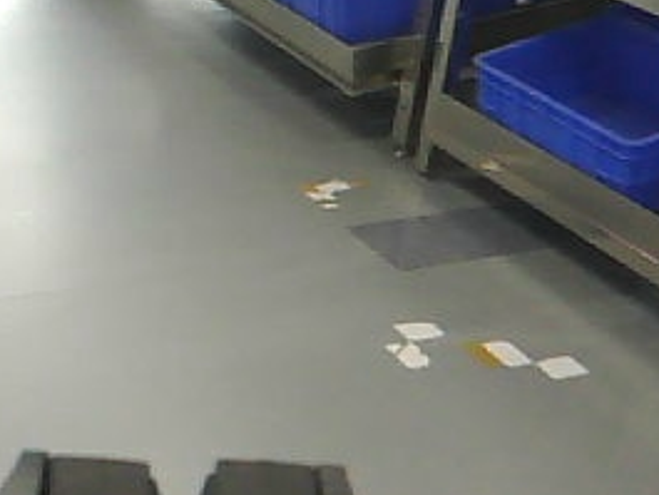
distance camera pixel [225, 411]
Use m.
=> Approximately 1.699 m.
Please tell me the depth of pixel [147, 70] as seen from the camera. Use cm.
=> Approximately 279.9 cm.
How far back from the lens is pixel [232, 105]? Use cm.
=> Approximately 267.7 cm.
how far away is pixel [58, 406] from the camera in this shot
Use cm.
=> Approximately 165.6 cm.
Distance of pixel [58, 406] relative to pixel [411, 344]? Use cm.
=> Approximately 56.2 cm.
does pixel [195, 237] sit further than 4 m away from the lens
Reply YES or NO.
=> NO.
